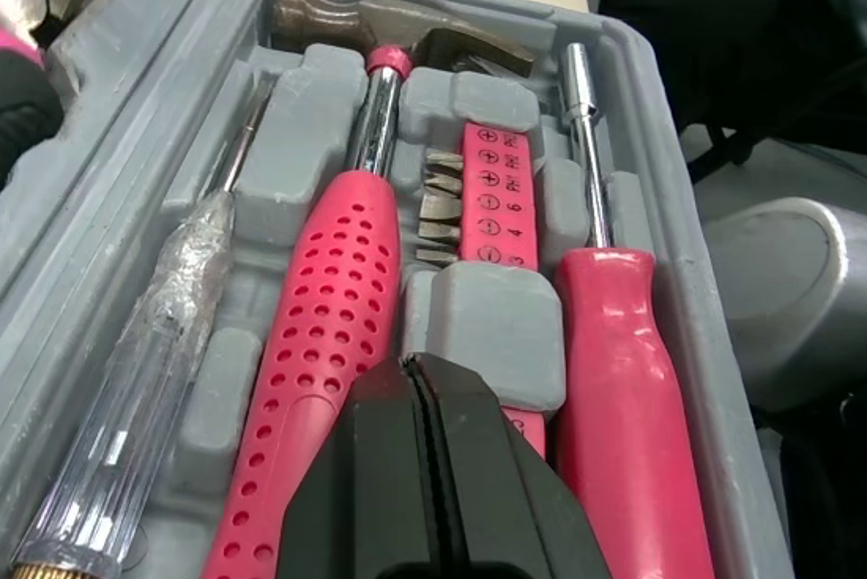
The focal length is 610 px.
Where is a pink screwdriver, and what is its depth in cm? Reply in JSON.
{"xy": [632, 418], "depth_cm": 10.1}
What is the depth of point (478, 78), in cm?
15.9
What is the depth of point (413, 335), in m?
0.113
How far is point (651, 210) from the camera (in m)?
0.144
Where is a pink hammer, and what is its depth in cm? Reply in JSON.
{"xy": [316, 369], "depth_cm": 10.0}
